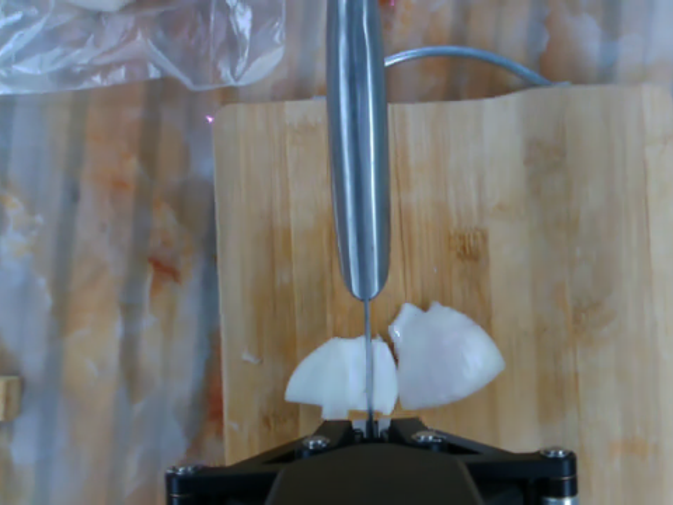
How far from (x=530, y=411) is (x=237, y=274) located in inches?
6.40

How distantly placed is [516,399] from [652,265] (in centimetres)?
9.5

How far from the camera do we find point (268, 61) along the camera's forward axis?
339 mm

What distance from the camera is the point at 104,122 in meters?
0.35

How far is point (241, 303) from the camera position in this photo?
324 millimetres

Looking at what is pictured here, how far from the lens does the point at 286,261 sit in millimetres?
322

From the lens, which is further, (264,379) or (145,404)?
(145,404)

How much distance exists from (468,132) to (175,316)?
180 mm

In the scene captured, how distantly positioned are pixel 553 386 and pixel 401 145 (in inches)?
5.62

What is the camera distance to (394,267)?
31.8 centimetres

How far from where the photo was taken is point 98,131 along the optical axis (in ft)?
1.14

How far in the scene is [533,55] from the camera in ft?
1.09

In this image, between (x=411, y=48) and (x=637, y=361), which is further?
(x=411, y=48)

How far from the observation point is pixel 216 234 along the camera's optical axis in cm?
34.1

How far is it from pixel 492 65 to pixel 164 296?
0.21m

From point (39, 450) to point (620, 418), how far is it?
301 millimetres

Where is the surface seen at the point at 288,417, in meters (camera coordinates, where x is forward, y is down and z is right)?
(0.320, 0.083, -0.024)

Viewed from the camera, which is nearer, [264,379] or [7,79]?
[264,379]

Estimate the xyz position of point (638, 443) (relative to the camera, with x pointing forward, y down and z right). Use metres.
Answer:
(0.306, 0.095, 0.150)

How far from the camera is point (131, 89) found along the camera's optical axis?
1.135ft

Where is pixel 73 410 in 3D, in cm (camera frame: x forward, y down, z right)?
(34.5, 8.4, -13.9)
